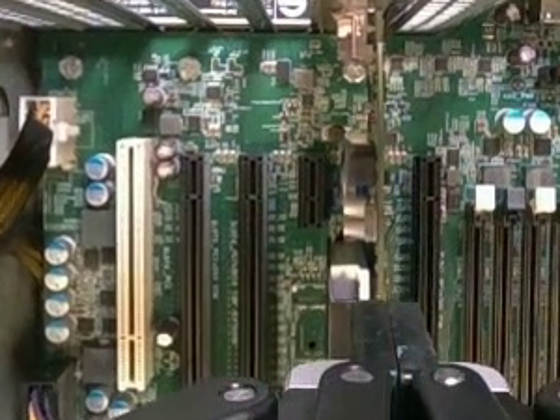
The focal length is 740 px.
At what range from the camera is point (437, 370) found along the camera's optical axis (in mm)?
121

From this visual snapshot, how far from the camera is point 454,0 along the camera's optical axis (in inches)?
6.75

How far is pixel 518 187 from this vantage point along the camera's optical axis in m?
0.261

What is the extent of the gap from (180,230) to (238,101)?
0.050 metres

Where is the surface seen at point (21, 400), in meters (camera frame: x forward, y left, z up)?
(0.275, 0.091, -0.067)

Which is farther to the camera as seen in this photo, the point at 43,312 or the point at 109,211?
the point at 43,312

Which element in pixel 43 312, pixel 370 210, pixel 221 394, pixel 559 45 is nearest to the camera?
pixel 221 394

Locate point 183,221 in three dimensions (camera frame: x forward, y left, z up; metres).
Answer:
(0.261, 0.033, -0.003)

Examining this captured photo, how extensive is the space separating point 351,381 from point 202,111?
164 millimetres

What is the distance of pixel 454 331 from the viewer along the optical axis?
0.268m

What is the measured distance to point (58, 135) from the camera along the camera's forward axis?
24.4 centimetres

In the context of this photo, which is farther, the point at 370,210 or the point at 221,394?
the point at 370,210

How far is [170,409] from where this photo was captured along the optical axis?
0.348ft

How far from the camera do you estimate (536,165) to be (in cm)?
25.8

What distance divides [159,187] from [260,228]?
0.127 feet

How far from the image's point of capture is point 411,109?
0.259 m

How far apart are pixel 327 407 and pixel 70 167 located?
0.592 feet

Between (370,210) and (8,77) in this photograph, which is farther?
(8,77)

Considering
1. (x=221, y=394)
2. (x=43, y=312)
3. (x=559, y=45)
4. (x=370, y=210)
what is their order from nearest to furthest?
(x=221, y=394), (x=370, y=210), (x=559, y=45), (x=43, y=312)

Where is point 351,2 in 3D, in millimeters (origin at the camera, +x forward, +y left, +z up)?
(175, -18, 51)

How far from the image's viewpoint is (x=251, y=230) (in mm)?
259

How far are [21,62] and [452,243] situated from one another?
16.7 centimetres

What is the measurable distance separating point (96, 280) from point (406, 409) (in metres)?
0.173
